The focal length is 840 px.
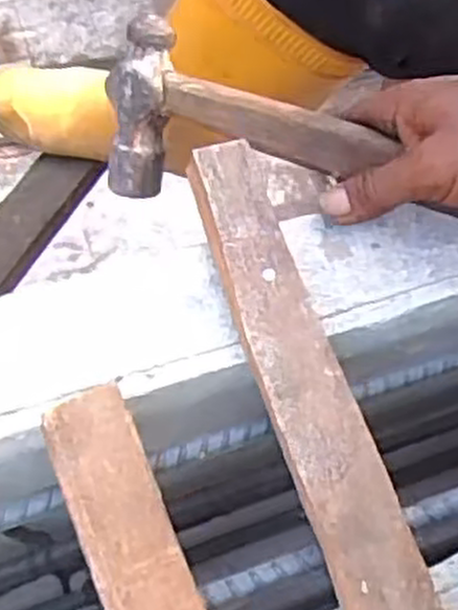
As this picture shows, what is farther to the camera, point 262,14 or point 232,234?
point 262,14

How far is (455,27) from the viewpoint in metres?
0.488

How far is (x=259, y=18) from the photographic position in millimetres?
594

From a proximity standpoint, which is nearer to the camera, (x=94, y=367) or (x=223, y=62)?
(x=94, y=367)

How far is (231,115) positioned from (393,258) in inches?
4.43

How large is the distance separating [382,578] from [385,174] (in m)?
0.172

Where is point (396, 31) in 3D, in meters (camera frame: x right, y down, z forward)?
(0.107, -0.174, 0.514)

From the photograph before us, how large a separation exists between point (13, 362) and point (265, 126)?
6.64 inches

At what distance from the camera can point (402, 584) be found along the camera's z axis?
12.81 inches

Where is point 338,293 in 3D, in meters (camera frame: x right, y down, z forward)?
(0.052, -0.006, 0.395)

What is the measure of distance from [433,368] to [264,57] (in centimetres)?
32.3

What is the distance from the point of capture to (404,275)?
0.400 meters

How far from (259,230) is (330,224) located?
43mm

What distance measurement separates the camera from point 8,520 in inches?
14.61

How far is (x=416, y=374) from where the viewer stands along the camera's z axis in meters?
0.397

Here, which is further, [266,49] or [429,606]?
[266,49]

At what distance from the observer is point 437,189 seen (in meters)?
0.369

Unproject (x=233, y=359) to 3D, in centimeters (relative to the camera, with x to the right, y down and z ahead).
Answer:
(0.2, 2.3, 38.2)

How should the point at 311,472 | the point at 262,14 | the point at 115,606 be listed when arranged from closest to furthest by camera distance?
the point at 115,606
the point at 311,472
the point at 262,14

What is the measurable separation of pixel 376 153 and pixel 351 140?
0.014 meters

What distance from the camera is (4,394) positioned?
1.216 feet

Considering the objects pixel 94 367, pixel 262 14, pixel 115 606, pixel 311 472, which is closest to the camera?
pixel 115 606

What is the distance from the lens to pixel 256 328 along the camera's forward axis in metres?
0.367
